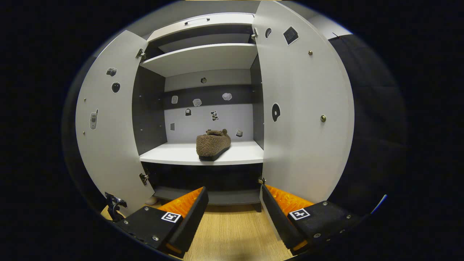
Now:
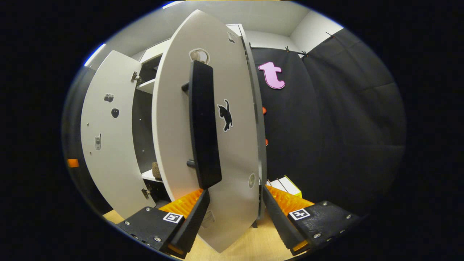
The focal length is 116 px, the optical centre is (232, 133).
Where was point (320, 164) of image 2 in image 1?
hidden
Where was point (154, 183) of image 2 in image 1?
[152, 167]
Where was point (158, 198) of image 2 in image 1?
[156, 183]
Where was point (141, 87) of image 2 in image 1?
[145, 63]
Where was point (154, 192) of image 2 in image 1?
[153, 177]
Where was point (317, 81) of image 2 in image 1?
hidden
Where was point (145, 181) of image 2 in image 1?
[143, 164]
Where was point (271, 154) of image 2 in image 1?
hidden
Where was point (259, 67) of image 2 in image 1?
hidden
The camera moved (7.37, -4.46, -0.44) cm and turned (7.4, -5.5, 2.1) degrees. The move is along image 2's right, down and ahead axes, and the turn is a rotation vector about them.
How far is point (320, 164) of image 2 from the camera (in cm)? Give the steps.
Match in image 1: hidden, so can't triangulate
Depth ≈ 76.4 cm
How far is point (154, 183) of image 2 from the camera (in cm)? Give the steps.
Match in image 1: (152, 167)
Lens distortion: too large to triangulate
Depth ≈ 44.7 cm
